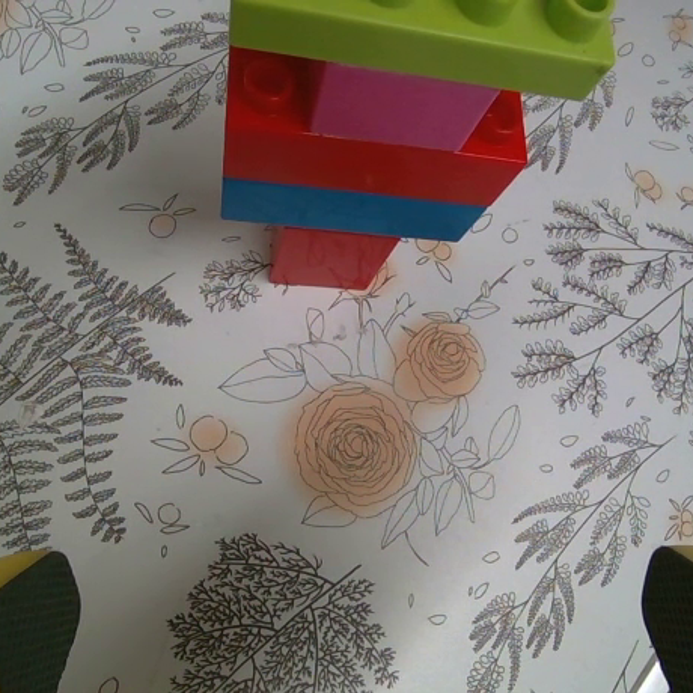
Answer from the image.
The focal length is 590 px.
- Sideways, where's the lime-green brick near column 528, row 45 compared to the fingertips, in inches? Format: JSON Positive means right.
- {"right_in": 1.1}
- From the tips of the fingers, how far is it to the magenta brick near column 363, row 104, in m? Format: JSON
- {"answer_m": 0.082}
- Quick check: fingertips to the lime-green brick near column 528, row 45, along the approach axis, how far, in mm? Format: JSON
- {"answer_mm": 37}
